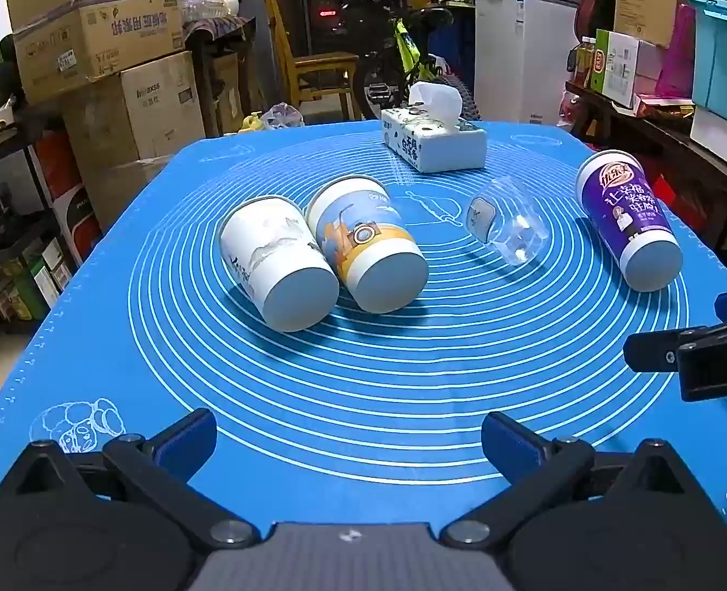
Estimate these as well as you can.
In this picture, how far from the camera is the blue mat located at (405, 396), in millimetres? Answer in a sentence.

The camera depth at the blue mat located at (405, 396) is 211 mm.

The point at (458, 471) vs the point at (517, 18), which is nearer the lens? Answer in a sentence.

Looking at the point at (458, 471) and the point at (517, 18), the camera sits closer to the point at (458, 471).

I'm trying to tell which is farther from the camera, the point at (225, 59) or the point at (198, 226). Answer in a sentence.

For the point at (225, 59) versus the point at (198, 226), the deeper object is the point at (225, 59).

